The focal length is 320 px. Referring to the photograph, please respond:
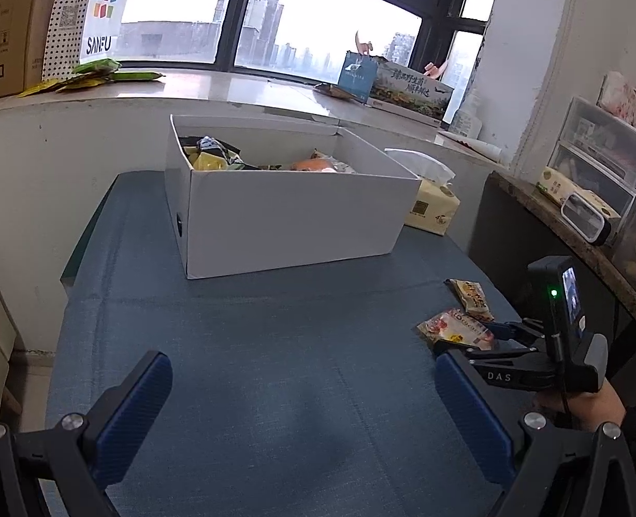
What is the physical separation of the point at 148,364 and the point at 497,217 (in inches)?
39.63

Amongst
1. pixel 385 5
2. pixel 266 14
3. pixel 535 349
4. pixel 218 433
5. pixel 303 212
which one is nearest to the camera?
pixel 218 433

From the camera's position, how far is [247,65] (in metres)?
0.910

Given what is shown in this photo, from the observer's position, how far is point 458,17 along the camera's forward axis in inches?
34.03

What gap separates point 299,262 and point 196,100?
1.045ft

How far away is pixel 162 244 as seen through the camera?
0.341 metres

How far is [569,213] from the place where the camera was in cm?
57.5

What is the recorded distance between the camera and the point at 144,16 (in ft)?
2.209

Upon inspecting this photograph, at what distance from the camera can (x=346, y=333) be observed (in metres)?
0.310

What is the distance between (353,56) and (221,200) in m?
0.881

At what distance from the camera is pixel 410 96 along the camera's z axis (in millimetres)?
866

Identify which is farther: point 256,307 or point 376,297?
point 376,297

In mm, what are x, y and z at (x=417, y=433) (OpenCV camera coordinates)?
(86, 150, 234)

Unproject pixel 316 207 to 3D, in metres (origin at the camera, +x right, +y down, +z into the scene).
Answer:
(-0.001, -0.053, 0.332)

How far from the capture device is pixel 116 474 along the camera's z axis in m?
0.059

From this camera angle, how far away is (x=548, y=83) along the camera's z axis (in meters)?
0.612

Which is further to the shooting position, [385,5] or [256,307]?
[385,5]

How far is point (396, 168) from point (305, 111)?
0.219 metres

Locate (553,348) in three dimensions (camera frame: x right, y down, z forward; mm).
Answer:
(196, 74, 202)

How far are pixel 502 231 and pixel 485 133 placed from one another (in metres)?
0.321

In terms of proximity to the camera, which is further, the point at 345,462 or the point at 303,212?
the point at 303,212

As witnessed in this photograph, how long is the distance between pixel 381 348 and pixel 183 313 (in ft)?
0.640

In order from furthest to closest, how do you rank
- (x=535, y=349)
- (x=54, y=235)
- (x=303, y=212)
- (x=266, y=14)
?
(x=266, y=14) > (x=54, y=235) > (x=303, y=212) > (x=535, y=349)
